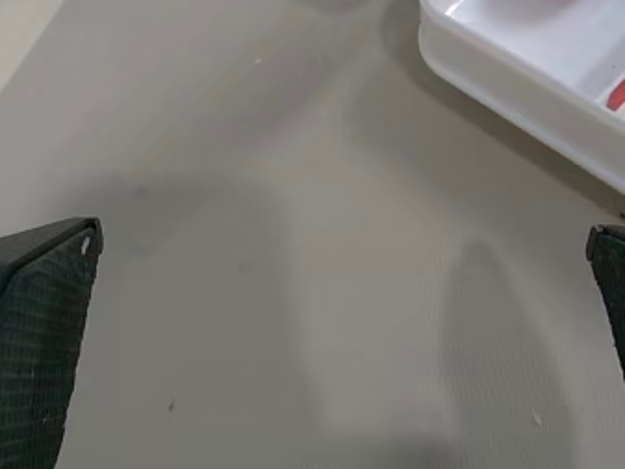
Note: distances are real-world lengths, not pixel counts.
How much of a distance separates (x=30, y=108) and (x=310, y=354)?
10.8 centimetres

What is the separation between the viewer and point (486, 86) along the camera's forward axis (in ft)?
0.489

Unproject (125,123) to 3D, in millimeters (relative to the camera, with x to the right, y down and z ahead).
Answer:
(-47, -28, 183)

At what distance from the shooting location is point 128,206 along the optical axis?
6.63 inches

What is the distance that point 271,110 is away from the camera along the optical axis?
17.3 centimetres

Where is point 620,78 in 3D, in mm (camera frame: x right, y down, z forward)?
(63, -32, 149)

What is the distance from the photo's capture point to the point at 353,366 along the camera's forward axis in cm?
14.0

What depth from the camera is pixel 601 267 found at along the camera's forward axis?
103 mm

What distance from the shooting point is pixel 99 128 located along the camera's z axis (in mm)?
184

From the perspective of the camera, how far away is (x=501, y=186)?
0.499ft

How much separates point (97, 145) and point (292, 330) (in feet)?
0.244

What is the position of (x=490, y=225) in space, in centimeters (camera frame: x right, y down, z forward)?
(3.6, -0.2, 14.9)

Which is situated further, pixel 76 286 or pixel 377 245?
pixel 377 245

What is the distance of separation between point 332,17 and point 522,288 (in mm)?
85

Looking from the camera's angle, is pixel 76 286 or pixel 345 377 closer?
pixel 76 286

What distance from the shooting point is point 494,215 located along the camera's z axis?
149 millimetres

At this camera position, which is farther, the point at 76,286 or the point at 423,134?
the point at 423,134

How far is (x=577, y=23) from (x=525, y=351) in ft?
0.241

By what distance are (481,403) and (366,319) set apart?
0.027 metres

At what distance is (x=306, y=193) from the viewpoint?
160mm

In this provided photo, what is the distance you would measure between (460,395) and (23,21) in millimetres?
165
